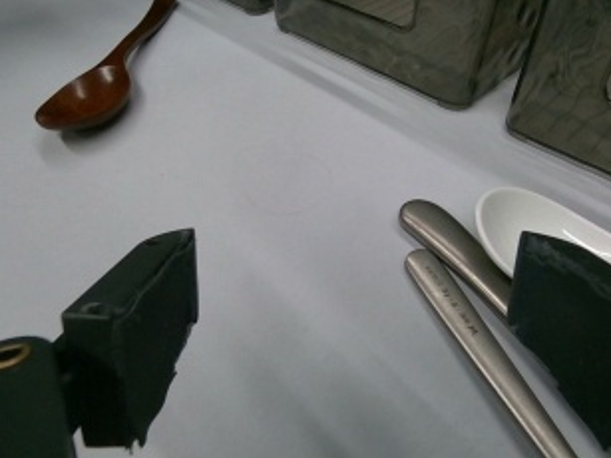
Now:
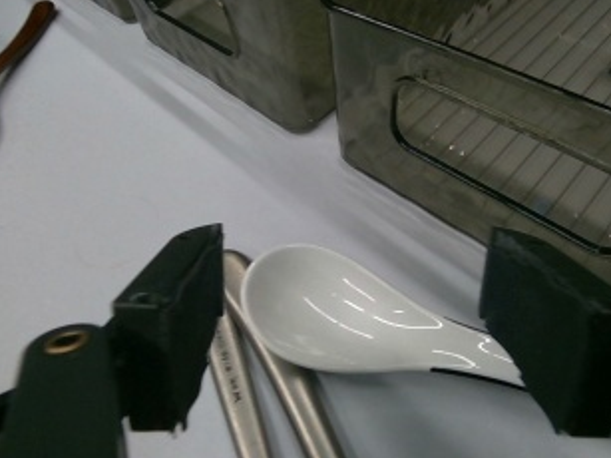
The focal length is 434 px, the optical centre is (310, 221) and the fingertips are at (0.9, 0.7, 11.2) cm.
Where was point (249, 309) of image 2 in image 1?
[489, 240]
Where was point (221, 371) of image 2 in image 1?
[448, 306]
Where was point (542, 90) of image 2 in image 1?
out of view
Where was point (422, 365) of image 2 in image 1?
out of view
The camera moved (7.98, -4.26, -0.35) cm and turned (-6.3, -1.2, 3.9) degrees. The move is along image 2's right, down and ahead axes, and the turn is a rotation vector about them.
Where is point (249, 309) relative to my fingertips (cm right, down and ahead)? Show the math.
Match in image 1: (489, 240)
Lens distortion: small
Corrected for the turn = (489, 240) rotated by (6.3, 1.2, -3.9) degrees = (500, 180)
Shift in x = 500 - 249 = 251 px
Pixels from centre = 500 - 310 = 190 px
Depth = (focal length * move right - pixels from centre * move ahead) / shift = (434 * 7.98 - 190 * (-0.35)) / 251 = (3463.32 - (-66.5)) / 251 = 3529.82 / 251 = 14.1 cm
Right of the camera = (x - centre x) * depth / focal length = (249 - 310) * 14.1 / 434 = -2.0 cm
Down from the camera = (y - centre y) * depth / focal length = (309 - 221) * 14.1 / 434 = 2.9 cm
From the fingertips = (right, down, depth) - fingertips = (-2.0, 2.9, 14.1) - (0.9, 0.7, 11.2) = (-2.9, 2.2, 2.9) cm
Would the fingertips close on that exact spot? no
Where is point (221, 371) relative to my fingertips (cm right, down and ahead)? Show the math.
Match in image 1: (448, 306)
Lens distortion: small
Corrected for the turn = (448, 306) rotated by (6.3, 1.2, -3.9) degrees = (460, 248)
Shift in x = 460 - 221 = 239 px
Pixels from centre = 460 - 310 = 150 px
Depth = (focal length * move right - pixels from centre * move ahead) / shift = (434 * 7.98 - 150 * (-0.35)) / 239 = (3463.32 - (-52.5)) / 239 = 3515.82 / 239 = 14.7 cm
Right of the camera = (x - centre x) * depth / focal length = (221 - 310) * 14.7 / 434 = -3.0 cm
Down from the camera = (y - centre y) * depth / focal length = (371 - 221) * 14.7 / 434 = 5.1 cm
From the fingertips = (right, down, depth) - fingertips = (-3.0, 5.1, 14.7) - (0.9, 0.7, 11.2) = (-3.9, 4.4, 3.5) cm
Would the fingertips close on that exact spot? no
